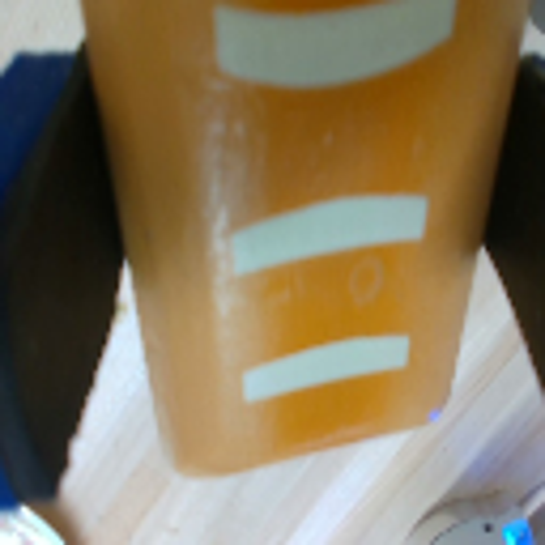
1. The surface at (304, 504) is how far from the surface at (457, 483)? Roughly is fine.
16 centimetres
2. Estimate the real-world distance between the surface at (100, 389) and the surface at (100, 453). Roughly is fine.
5 centimetres
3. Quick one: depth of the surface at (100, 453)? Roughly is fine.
42 centimetres
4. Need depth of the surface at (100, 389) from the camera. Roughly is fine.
40 centimetres
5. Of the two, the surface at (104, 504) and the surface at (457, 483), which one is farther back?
the surface at (457, 483)
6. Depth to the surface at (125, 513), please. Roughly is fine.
45 centimetres
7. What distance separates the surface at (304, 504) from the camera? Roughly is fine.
49 centimetres
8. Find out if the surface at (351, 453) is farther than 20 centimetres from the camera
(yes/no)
yes
